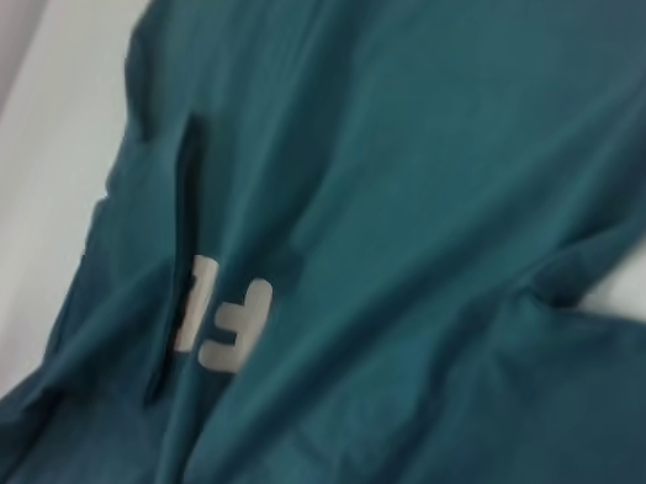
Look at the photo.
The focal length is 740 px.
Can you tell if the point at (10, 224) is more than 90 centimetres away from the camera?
Nope
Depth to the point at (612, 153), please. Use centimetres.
Maybe 24.2 centimetres.
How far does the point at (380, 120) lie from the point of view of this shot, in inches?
I'd estimate 13.6 inches.
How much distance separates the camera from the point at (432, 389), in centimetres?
I'd say 26.0 centimetres.
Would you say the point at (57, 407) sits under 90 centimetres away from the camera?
Yep
